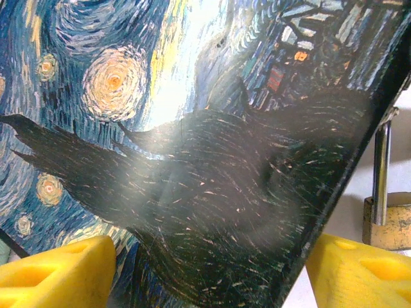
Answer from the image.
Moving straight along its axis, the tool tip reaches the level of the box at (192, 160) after 0.007 metres.
